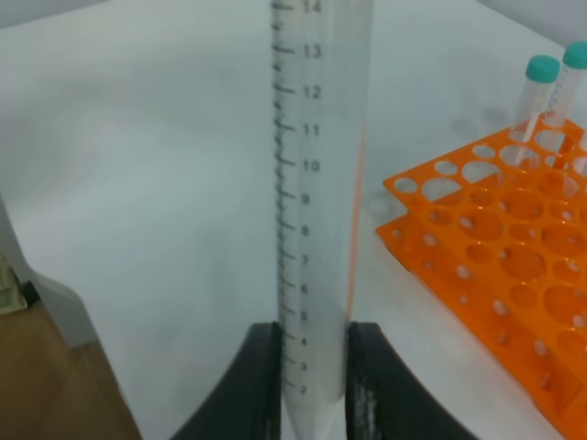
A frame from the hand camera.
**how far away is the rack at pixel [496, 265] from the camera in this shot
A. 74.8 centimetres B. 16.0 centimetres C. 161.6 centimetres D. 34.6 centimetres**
D

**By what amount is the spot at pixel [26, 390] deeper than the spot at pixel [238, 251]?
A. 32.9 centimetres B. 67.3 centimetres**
B

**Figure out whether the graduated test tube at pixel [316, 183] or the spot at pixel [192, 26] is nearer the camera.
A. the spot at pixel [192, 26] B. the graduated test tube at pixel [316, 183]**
B

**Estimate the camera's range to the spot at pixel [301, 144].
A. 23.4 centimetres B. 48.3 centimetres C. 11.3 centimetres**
C

